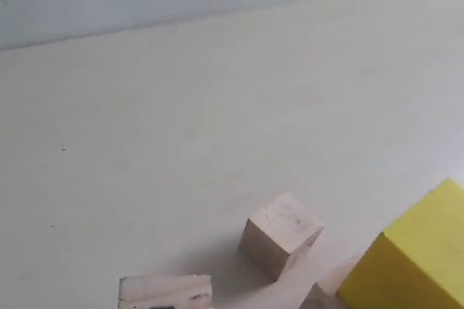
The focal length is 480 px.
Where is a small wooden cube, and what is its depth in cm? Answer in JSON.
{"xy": [280, 232], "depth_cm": 32.0}
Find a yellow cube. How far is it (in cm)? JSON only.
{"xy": [449, 266], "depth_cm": 20.5}
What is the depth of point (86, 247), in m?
0.324
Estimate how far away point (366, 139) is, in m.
0.459
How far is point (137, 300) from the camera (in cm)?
26.2
